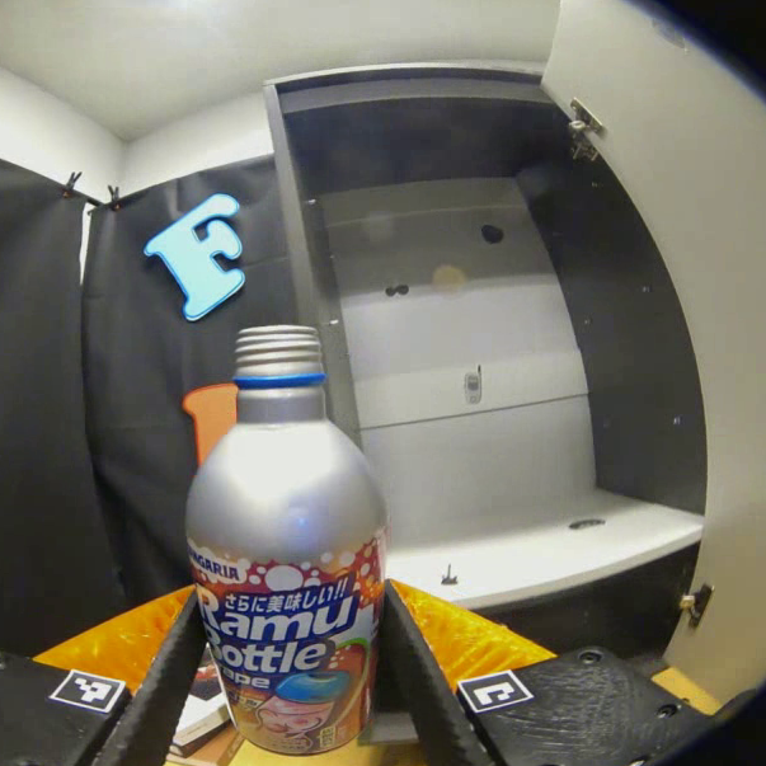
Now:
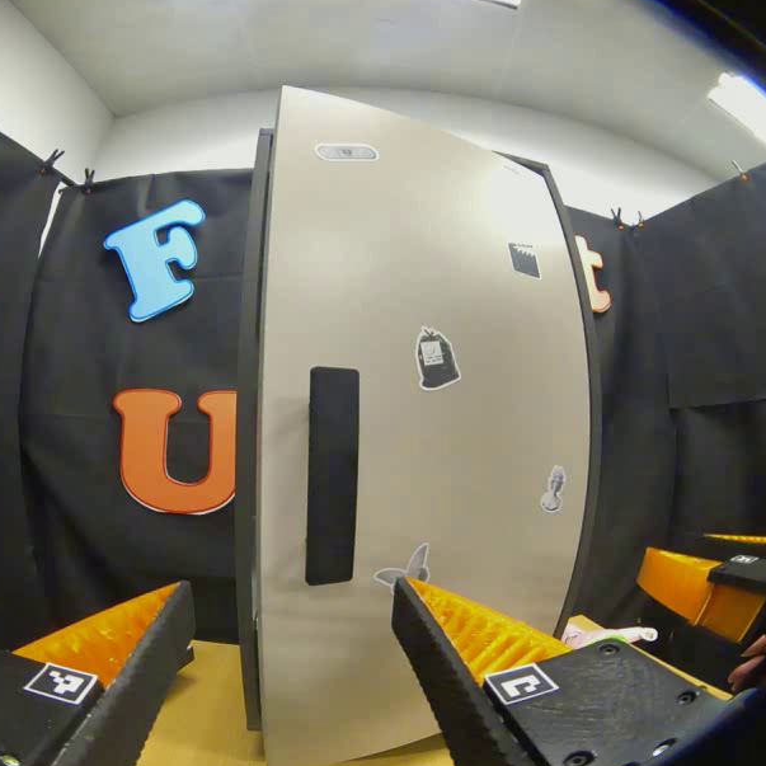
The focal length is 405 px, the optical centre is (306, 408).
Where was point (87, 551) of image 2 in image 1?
[173, 566]
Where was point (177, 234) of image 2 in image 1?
[215, 227]
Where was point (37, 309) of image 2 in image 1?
[89, 326]
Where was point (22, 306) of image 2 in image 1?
[72, 324]
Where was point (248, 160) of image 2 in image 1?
[267, 146]
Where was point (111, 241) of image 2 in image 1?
[150, 248]
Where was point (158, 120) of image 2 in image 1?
[167, 134]
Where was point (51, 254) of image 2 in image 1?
[94, 272]
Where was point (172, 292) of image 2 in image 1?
[222, 284]
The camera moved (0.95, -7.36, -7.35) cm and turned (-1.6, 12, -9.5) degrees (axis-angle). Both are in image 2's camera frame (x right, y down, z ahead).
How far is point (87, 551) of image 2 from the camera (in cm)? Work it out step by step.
Match in image 1: (173, 566)
Lens distortion: too large to triangulate
Estimated depth ≈ 77.2 cm
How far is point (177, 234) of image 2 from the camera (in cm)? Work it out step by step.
Match in image 1: (215, 227)
Lens distortion: too large to triangulate
Estimated depth ≈ 88.8 cm
